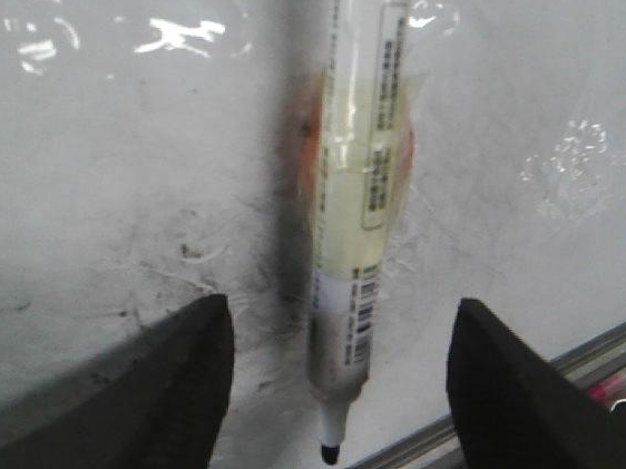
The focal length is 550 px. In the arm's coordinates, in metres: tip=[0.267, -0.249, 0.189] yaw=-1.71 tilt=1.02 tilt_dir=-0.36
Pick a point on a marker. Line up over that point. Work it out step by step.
Marker: pixel (364, 140)
Spot straight below the gripper: (337, 342)
Offset right in the image: about -0.009 m, after correcting for the viewing angle (in raw pixels, the point is right of the landing spot)
Offset up in the image: about 0.026 m
Image right, in the arm's axes = (cos(yaw), sin(yaw)) = (cos(-1.71), sin(-1.71)) = (-0.139, -0.990)
Image up, in the arm's axes = (-sin(yaw), cos(yaw)) = (0.990, -0.139)
Move = offset right * image right + offset up * image up = -0.009 * (-0.139, -0.990) + 0.026 * (0.990, -0.139) = (0.027, 0.005) m
New position = tip + move = (0.267, -0.249) + (0.027, 0.005) = (0.294, -0.244) m
Length of the move = sqrt(0.027^2 + 0.005^2) = 0.027 m
Lined up before the move (within 0.02 m)? 0.027 >= 0.02, so no
